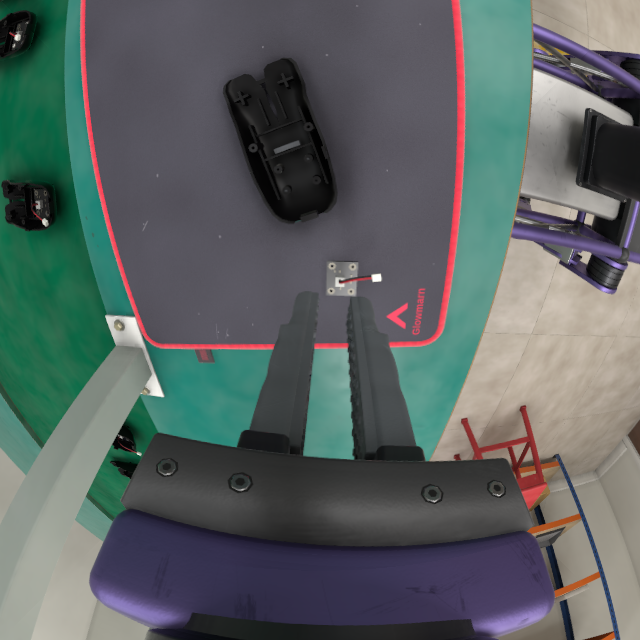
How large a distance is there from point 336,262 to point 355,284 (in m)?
0.021

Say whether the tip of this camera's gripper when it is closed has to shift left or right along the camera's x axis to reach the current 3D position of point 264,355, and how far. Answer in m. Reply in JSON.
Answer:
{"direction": "left", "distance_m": 0.054}

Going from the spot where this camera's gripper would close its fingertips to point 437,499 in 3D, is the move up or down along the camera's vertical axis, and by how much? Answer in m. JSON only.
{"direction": "down", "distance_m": 0.040}

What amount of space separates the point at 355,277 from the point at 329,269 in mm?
26

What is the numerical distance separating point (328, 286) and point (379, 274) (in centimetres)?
4.4

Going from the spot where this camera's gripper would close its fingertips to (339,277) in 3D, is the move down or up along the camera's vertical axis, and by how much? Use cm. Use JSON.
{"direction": "up", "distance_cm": 2.3}

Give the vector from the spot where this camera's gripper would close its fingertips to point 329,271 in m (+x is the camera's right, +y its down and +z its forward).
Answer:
(0.000, -0.027, 0.048)

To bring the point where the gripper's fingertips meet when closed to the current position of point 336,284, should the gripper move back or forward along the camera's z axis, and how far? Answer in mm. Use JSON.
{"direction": "forward", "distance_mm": 49}

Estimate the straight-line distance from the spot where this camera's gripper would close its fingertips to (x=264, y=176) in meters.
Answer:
0.090

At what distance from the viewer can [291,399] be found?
0.295ft

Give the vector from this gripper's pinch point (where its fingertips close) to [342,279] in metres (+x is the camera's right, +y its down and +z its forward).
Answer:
(0.008, -0.021, 0.046)

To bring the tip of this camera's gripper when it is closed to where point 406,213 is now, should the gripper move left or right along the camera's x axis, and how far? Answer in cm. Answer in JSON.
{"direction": "right", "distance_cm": 4.9}

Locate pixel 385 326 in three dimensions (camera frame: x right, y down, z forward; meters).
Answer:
(0.050, 0.005, 0.240)

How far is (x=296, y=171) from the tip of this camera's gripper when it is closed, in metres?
0.088

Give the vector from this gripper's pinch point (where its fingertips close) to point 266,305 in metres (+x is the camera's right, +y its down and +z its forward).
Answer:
(-0.047, -0.005, 0.067)

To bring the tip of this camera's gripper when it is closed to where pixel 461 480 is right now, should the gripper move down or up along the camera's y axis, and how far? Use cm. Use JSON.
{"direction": "down", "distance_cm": 3.9}

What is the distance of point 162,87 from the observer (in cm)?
14.9

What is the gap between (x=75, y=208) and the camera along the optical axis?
0.207 metres

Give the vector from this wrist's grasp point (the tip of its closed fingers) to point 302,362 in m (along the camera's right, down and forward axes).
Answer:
(-0.013, 0.021, -0.060)

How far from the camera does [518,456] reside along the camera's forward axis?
5.317 feet
